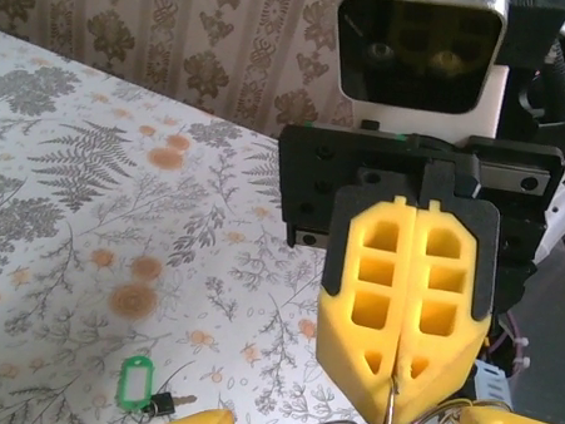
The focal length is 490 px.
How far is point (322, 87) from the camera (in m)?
0.706
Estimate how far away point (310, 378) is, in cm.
44.0
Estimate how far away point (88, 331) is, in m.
0.393
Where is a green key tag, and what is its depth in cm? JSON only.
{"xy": [138, 369], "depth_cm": 38.5}
